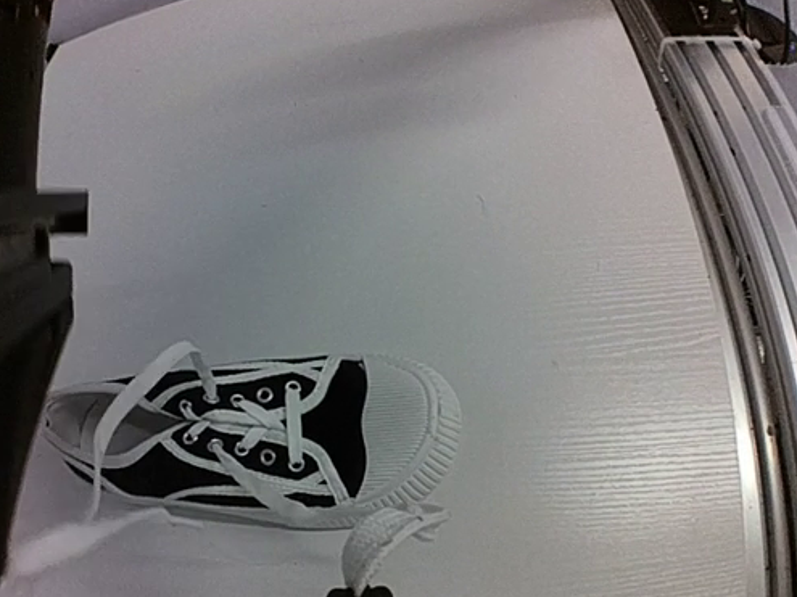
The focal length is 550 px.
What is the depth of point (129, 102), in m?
0.519
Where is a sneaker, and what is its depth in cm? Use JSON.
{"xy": [321, 440], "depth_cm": 28.4}
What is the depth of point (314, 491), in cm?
27.5
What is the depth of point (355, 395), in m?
0.291
